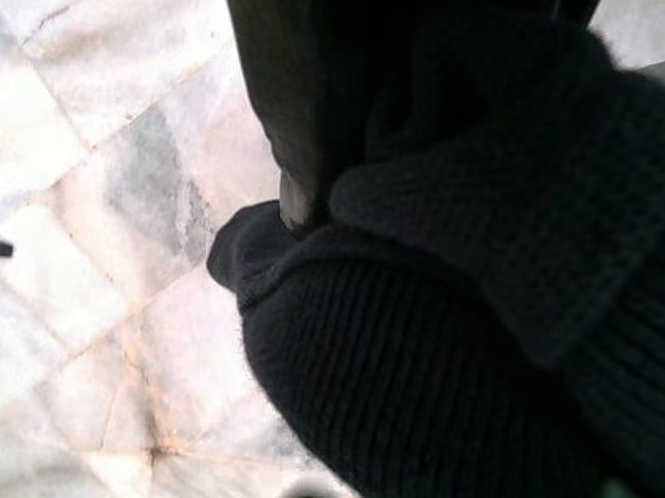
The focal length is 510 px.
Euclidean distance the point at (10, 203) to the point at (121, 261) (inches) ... 7.7
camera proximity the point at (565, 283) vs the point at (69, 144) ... point at (565, 283)
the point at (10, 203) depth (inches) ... 32.2
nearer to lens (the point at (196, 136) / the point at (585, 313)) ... point at (585, 313)
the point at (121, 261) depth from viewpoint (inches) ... 32.2
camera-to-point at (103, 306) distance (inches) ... 32.5
